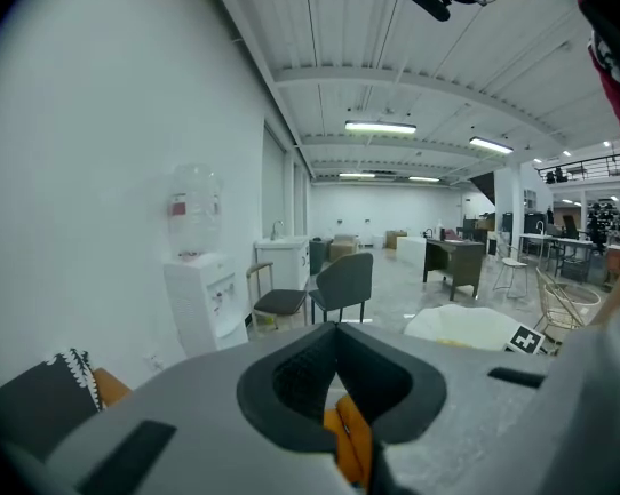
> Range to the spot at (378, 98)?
1877 mm
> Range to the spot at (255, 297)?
1838 mm
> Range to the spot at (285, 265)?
1850 mm
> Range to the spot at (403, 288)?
2348 mm
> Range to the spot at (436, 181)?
4011 mm
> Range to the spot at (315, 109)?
2291 mm
